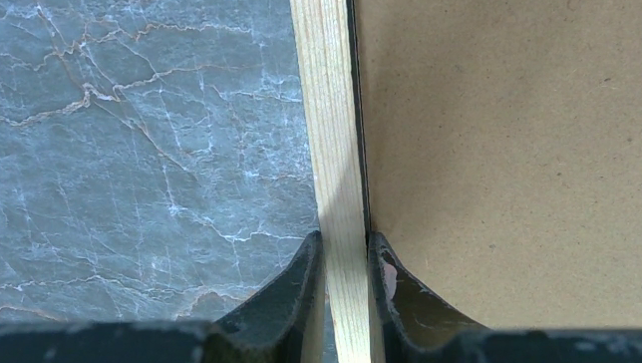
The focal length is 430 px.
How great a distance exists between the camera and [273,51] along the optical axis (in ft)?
0.47

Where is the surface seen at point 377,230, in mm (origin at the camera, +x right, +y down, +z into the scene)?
(21, 19, 161)

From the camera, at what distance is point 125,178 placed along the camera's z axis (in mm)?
179

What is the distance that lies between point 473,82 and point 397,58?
0.03m

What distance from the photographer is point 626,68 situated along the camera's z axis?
121 millimetres

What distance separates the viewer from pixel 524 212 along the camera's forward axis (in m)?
0.15

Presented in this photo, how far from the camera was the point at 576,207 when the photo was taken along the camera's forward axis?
0.14m

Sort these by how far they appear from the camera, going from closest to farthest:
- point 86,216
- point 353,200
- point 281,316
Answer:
point 281,316, point 353,200, point 86,216

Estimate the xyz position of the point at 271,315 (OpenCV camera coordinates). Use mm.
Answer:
(-9, 25, 81)

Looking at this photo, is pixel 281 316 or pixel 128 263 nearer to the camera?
pixel 281 316

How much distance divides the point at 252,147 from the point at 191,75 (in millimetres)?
32

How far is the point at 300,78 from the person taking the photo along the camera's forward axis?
5.24 inches

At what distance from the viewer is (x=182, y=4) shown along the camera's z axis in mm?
144

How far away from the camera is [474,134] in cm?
13.9

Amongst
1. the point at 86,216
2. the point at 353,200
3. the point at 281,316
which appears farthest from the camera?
the point at 86,216

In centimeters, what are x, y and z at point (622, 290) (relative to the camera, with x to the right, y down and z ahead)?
(11.2, 4.0, 15.0)

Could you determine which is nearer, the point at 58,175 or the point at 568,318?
the point at 568,318

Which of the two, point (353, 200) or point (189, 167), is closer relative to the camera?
point (353, 200)

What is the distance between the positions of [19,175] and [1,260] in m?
0.06

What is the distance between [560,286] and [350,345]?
0.09m

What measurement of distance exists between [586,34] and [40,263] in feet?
0.80

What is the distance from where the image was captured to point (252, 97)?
0.498 ft
